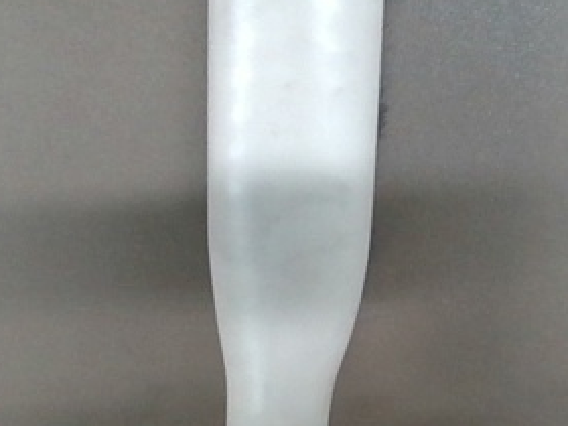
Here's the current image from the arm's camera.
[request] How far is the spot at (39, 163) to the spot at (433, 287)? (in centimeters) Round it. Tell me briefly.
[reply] I'd say 12 centimetres.
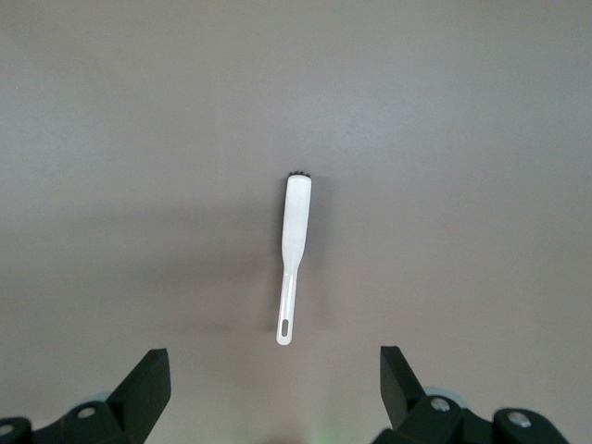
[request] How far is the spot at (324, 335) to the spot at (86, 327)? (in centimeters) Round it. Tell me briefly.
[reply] I'd say 45 centimetres.
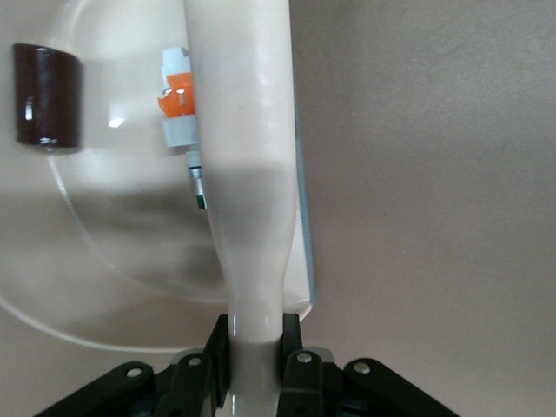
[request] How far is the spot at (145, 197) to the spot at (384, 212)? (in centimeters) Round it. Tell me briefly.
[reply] I'd say 15 centimetres.
